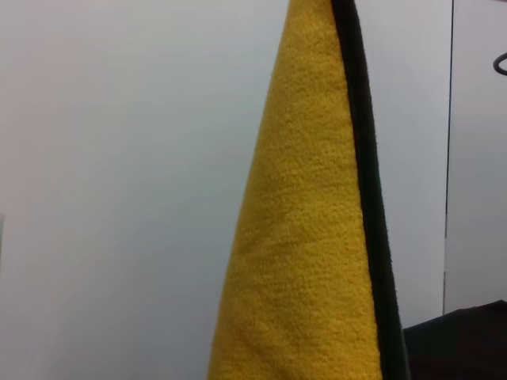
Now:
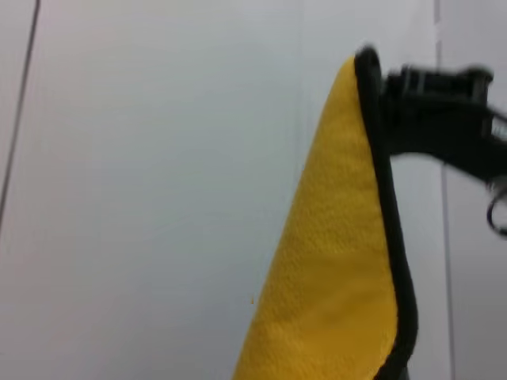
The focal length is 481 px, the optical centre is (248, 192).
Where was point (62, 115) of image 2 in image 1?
out of view
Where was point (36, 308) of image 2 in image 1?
[19, 170]
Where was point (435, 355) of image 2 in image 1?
[419, 216]
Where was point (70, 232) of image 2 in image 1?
[47, 88]
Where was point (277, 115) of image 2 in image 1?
out of view
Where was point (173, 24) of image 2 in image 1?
out of view
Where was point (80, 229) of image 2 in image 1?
[57, 85]
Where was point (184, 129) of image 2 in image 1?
out of view
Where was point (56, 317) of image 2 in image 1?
[42, 180]
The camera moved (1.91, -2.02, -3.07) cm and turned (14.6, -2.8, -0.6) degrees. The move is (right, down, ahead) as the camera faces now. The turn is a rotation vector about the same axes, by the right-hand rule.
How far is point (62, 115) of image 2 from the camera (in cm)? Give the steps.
Match in image 1: out of view, so can't triangulate
Depth by eye ≈ 47.5 cm
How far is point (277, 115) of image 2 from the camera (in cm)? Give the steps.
Match in image 1: out of view, so can't triangulate
Depth by eye ≈ 65.0 cm
